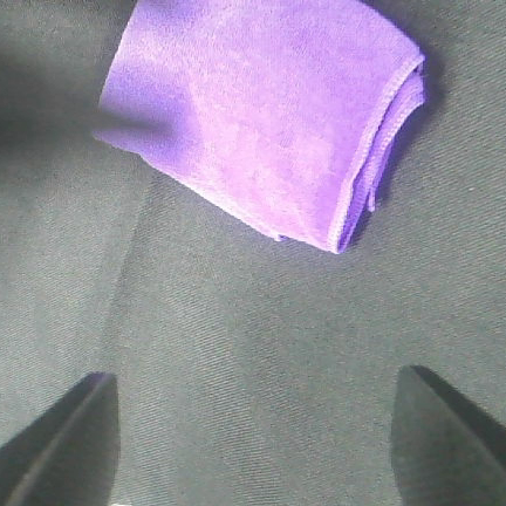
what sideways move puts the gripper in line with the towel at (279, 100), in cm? Right by 1.9cm.
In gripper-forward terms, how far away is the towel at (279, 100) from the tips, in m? About 0.222m.
